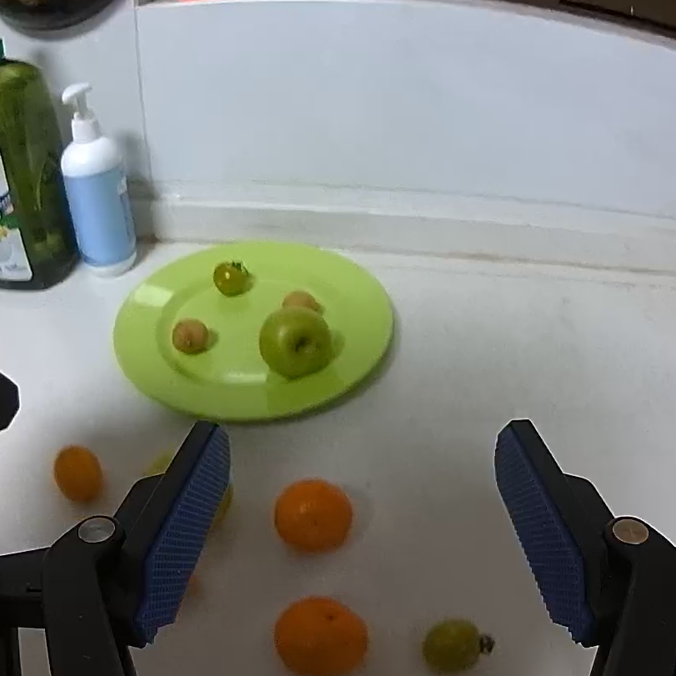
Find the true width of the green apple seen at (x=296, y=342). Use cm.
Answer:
From the image, the width of the green apple seen at (x=296, y=342) is estimated at 5.1 centimeters.
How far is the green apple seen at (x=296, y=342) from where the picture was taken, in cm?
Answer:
Relative to the camera, the green apple seen at (x=296, y=342) sits at a depth of 34.0 centimeters.
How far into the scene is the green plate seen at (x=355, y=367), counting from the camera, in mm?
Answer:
In camera coordinates, the green plate seen at (x=355, y=367) has a depth of 359 millimeters.
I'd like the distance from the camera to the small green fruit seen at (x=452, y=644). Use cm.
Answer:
In camera coordinates, the small green fruit seen at (x=452, y=644) has a depth of 19.3 centimeters.
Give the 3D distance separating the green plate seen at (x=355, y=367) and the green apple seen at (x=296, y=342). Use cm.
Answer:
The estimated distance from the green apple seen at (x=296, y=342) to the green plate seen at (x=355, y=367) is 4.8 centimeters.
